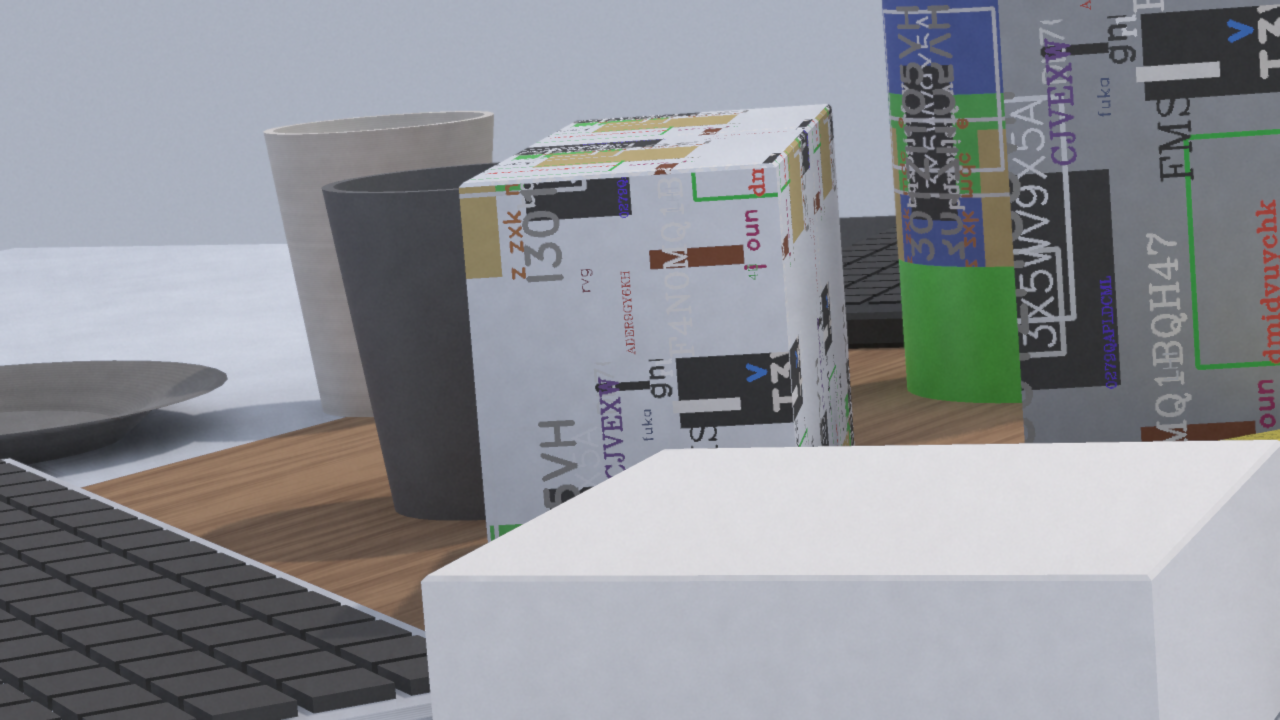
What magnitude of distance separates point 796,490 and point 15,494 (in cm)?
31.2

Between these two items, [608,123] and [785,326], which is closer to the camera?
[785,326]

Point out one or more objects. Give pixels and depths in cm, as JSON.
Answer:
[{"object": "box", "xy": [653, 298], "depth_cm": 69.5}]

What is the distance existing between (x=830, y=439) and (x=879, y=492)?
17.8cm

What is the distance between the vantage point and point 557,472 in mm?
703

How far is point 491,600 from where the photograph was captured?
0.562 metres

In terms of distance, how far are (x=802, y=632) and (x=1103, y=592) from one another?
49mm

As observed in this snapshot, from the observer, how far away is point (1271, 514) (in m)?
0.621

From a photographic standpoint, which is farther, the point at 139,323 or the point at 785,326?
the point at 139,323

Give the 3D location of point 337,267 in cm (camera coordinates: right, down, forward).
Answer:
(-9.3, -2.8, 106.1)

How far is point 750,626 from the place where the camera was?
1.794ft

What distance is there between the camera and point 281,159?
1.065 metres

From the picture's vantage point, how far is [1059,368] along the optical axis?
788 millimetres

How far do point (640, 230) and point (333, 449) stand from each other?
33.6cm

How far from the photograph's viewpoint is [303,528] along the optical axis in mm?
887

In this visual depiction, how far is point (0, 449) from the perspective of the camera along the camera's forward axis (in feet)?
3.335

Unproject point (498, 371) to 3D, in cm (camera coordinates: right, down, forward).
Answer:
(-2.9, 0.2, 70.1)

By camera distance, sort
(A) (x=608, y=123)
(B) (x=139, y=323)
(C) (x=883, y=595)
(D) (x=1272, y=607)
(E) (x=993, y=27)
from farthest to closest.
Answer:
(B) (x=139, y=323) > (E) (x=993, y=27) > (A) (x=608, y=123) > (D) (x=1272, y=607) > (C) (x=883, y=595)
